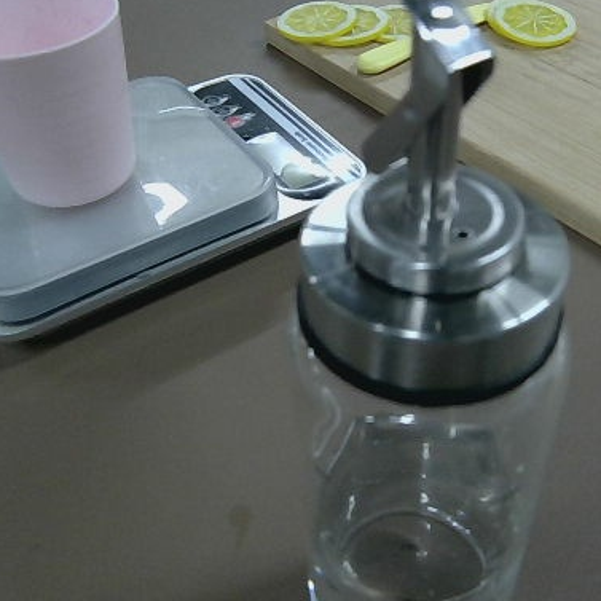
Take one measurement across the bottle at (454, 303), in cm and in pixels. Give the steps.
Real span ≈ 4.8 cm
Edge pixels: (297, 301), (562, 305)
Apparent span = √((562 - 297)² + (305 - 301)²) = 265 px
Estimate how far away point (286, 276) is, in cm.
36.7
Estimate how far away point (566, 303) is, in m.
0.353
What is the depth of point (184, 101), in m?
0.419
